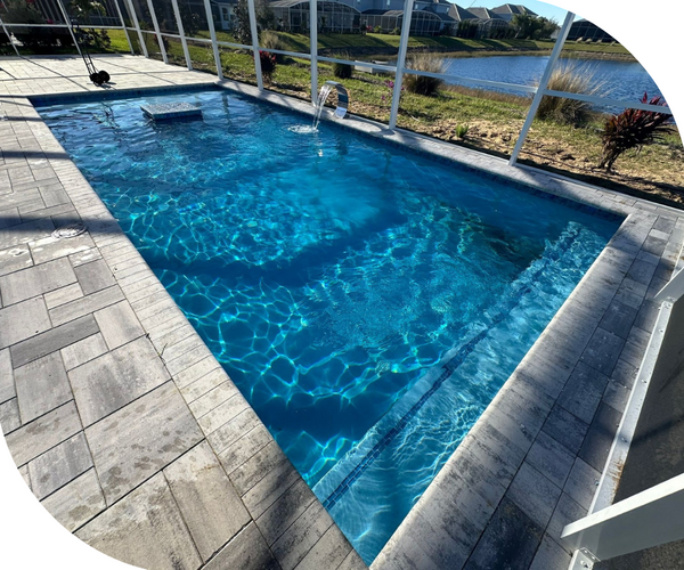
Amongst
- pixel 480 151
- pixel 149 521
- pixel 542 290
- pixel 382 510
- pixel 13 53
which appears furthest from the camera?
pixel 13 53

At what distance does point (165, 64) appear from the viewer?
53.2ft

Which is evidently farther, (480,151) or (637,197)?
(480,151)

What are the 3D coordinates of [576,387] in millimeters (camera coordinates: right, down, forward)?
(2050, 893, 2801)

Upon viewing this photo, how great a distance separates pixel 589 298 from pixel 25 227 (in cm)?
712

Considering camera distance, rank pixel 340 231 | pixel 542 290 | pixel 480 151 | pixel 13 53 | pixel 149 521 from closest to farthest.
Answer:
pixel 149 521 → pixel 542 290 → pixel 340 231 → pixel 480 151 → pixel 13 53

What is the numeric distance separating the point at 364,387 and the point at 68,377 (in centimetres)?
258

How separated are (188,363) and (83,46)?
79.8 feet

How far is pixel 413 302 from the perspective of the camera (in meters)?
4.27

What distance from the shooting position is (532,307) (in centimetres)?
422

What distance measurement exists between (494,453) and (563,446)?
55cm

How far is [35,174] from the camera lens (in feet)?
17.9

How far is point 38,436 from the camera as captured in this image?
223cm

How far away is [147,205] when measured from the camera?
583 cm

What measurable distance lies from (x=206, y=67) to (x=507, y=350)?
19.2 m

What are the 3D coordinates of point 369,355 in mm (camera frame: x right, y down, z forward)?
(316, 794, 3627)

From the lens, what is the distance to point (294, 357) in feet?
11.8

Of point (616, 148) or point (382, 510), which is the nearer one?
point (382, 510)

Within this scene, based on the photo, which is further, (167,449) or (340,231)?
(340,231)

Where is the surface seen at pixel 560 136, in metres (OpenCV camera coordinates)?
(5.99, -4.08, 8.78)

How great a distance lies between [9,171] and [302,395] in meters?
6.45

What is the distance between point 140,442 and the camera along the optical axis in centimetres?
225

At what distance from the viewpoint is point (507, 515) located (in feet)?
6.62
